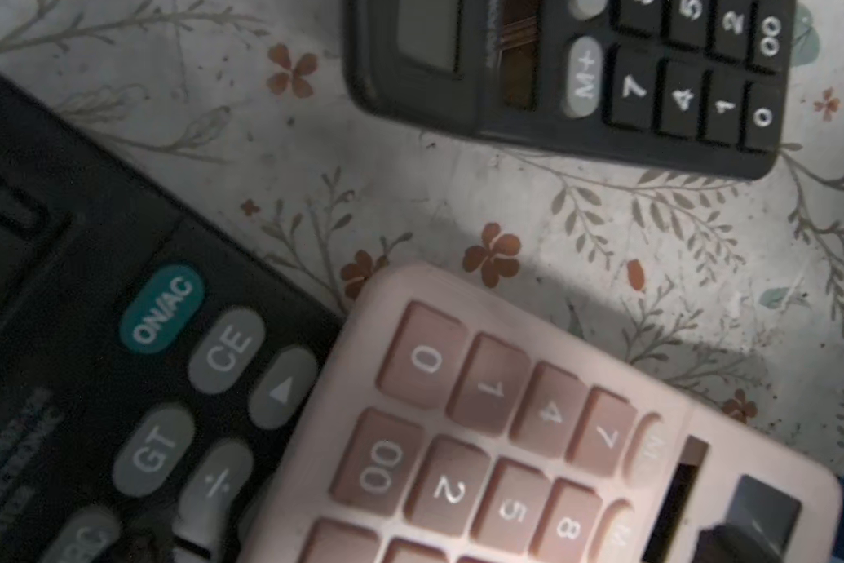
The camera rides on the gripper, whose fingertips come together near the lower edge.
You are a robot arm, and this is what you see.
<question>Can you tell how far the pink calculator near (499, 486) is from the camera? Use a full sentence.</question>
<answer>Along the camera's viewing axis, the pink calculator near (499, 486) is 11.8cm out.</answer>
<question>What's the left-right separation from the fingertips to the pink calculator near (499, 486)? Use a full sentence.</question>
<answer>Relative to the jaws, the side-to-side position of the pink calculator near (499, 486) is 1.6cm to the right.</answer>
